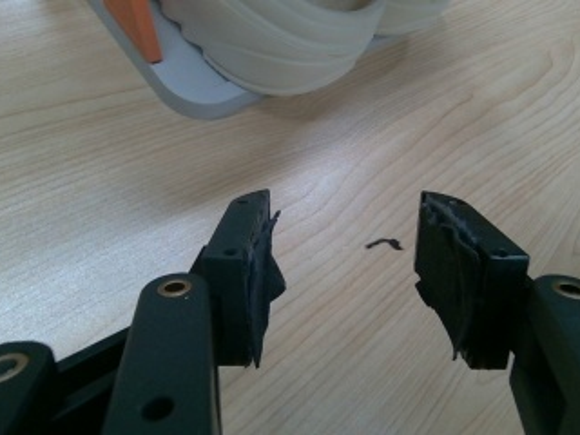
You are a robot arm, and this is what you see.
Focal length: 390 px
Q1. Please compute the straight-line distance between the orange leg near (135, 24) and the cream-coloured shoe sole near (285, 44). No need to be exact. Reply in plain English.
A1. Best guess: 7 cm.

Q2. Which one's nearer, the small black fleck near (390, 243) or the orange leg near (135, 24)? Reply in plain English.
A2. The orange leg, it seems.

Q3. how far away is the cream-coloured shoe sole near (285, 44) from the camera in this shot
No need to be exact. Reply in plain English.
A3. Roughly 16 cm from the viewpoint.

